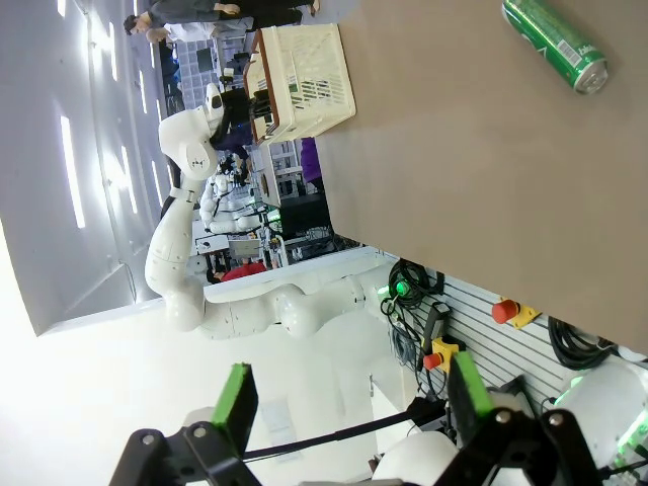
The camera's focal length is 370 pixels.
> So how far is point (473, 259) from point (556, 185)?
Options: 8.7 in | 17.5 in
8.7 in
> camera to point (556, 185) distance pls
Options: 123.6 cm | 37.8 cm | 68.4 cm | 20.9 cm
37.8 cm
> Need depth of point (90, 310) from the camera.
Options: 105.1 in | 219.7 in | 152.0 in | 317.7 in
105.1 in
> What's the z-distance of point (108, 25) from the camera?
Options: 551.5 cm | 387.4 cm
387.4 cm
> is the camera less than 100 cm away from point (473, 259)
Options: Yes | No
Yes
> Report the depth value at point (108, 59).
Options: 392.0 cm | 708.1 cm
392.0 cm
